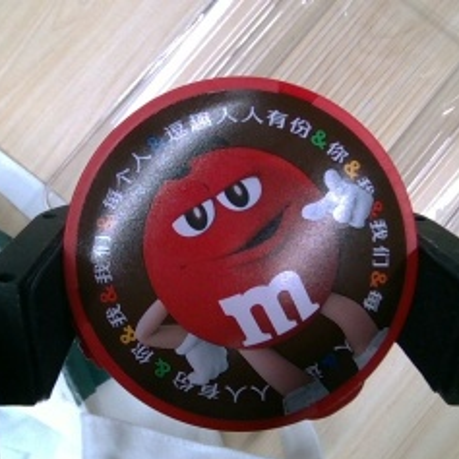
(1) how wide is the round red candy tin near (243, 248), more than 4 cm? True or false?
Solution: True
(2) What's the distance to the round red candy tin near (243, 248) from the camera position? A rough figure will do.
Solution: In this image, the depth of the round red candy tin near (243, 248) is roughly 3 in.
